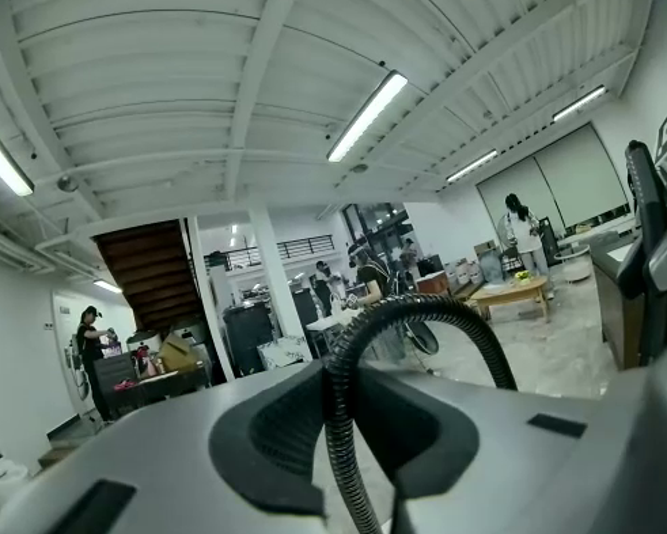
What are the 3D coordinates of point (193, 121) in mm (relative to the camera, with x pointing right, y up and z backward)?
(-1202, 1251, -1330)

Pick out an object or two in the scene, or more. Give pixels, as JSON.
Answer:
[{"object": "black hose", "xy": [340, 462]}]

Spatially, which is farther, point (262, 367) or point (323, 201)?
point (323, 201)

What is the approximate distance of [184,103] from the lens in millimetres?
1130

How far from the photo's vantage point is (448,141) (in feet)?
9.545

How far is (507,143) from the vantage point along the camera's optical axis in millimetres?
3348

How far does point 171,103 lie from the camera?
3.525 ft

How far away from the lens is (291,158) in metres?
2.339

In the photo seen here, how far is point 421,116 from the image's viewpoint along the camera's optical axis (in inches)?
77.23

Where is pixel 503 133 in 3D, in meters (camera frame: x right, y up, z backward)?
(3.204, 2.505, -2.784)

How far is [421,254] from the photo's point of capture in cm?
619.6

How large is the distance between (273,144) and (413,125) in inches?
65.66

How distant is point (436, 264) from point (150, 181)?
625.7 cm

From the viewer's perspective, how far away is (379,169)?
10.730ft

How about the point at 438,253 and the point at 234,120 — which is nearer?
the point at 234,120

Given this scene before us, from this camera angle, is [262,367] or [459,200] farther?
[459,200]

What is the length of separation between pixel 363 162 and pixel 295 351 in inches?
107.12

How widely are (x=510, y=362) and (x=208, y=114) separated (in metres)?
3.419
